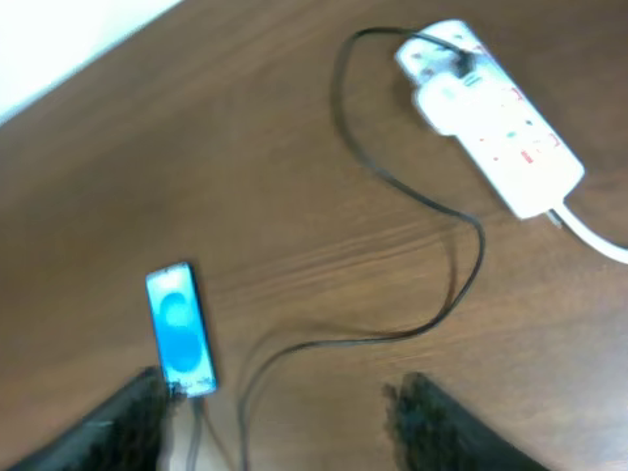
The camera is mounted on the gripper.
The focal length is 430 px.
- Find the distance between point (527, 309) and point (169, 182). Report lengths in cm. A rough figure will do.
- Approx. 44 centimeters
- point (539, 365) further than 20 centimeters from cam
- Yes
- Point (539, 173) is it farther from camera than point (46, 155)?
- No
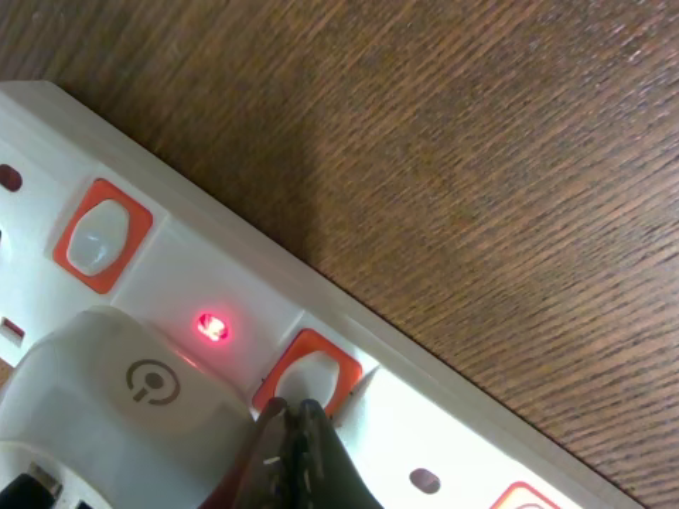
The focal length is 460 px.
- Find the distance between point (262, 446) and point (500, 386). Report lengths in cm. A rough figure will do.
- Approx. 6 centimeters
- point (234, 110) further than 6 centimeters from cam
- Yes
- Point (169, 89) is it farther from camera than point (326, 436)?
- Yes
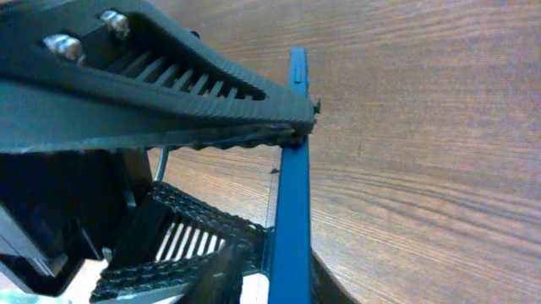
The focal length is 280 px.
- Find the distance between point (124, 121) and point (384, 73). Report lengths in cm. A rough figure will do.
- Approx. 27 centimeters
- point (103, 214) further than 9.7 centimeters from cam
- Yes
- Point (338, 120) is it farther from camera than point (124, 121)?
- Yes
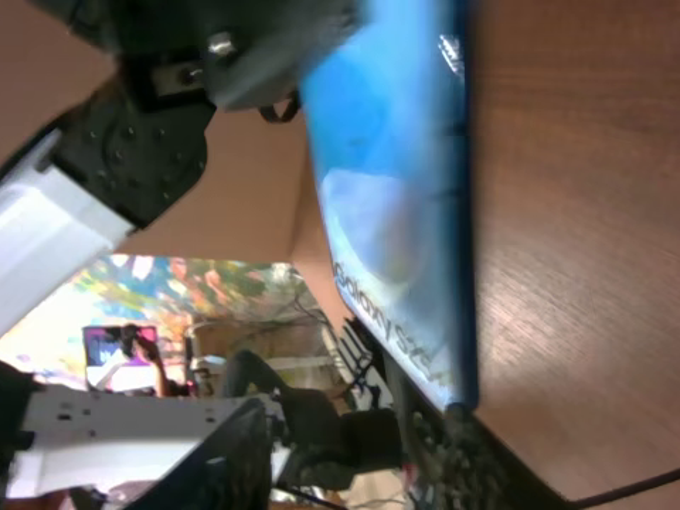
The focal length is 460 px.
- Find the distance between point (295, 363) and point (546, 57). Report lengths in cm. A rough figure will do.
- Approx. 201 centimeters
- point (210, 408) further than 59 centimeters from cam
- No
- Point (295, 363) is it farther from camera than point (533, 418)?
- Yes
